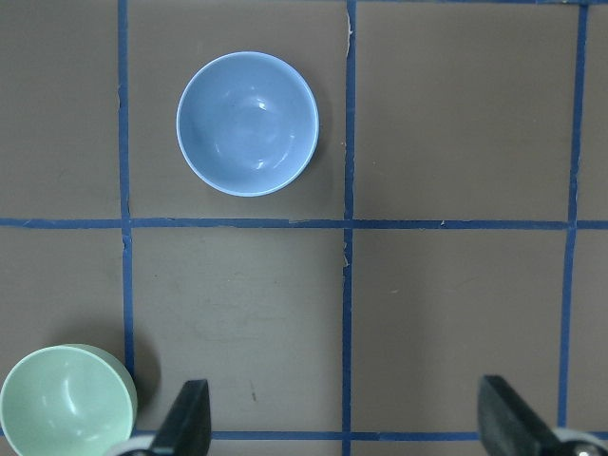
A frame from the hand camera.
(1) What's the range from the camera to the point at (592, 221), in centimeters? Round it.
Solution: about 47 cm
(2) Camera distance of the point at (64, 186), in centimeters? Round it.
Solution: about 48 cm
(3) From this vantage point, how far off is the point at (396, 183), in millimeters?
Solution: about 473 mm
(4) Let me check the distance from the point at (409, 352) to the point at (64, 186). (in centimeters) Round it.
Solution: about 42 cm
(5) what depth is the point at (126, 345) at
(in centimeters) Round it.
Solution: about 49 cm
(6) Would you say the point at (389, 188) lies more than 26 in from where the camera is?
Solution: no
